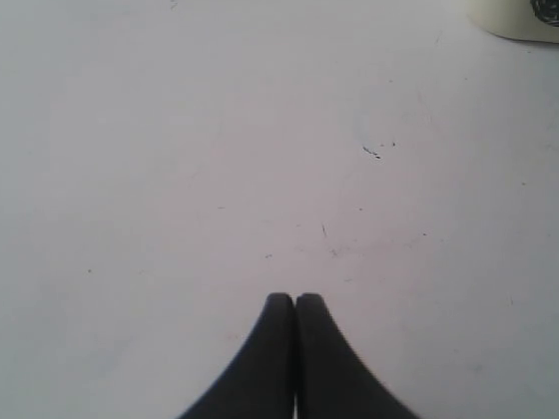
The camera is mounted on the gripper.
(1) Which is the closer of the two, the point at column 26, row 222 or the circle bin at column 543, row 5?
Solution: The point at column 26, row 222.
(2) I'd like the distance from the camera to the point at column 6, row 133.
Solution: ~34.2 cm.
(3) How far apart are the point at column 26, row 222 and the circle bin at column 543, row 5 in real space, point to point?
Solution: ~37.2 cm.
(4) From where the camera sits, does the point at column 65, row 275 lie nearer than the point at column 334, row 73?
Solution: Yes.
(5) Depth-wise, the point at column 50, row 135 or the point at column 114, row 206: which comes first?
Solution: The point at column 114, row 206.
